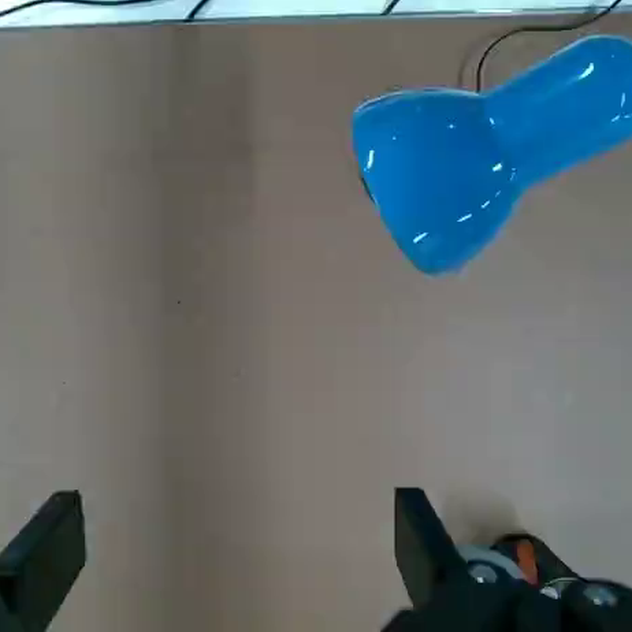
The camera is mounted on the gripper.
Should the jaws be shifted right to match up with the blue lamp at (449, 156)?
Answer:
yes
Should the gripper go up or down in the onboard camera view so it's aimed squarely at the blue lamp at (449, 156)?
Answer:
Needs to go up.
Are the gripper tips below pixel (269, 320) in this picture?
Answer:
Yes.
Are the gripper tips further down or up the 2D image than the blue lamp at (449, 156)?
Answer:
In the 2D image, the gripper tips appear further down.
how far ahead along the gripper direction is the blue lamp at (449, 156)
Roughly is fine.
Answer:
Close to 12 cm.
